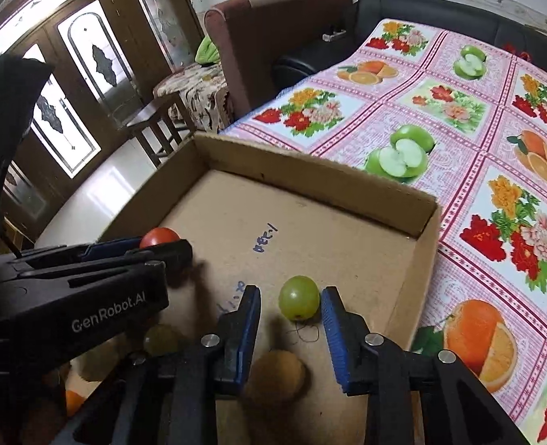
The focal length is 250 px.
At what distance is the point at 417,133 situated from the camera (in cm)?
19.8

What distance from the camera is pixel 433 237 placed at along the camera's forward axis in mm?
110

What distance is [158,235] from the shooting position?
155 mm

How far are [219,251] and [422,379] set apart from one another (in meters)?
0.146

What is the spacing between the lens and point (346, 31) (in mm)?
1119

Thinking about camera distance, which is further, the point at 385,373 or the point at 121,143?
the point at 121,143

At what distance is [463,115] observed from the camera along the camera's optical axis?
19.8cm

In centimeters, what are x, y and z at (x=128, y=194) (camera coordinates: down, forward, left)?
(-23.3, 181.4, 120.5)

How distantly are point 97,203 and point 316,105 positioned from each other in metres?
2.408

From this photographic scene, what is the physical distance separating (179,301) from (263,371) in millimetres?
81

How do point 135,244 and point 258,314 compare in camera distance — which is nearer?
point 258,314

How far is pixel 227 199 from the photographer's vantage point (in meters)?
0.201

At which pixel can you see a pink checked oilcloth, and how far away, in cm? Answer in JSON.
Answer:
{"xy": [464, 128], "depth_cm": 18.8}

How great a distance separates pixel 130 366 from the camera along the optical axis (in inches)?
2.45

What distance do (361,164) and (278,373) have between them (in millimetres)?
169

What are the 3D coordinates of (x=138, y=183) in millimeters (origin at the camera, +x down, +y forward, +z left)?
(-329, 1859, 1133)

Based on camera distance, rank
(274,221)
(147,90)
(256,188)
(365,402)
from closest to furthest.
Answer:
(365,402) → (274,221) → (256,188) → (147,90)

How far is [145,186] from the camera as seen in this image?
188 millimetres
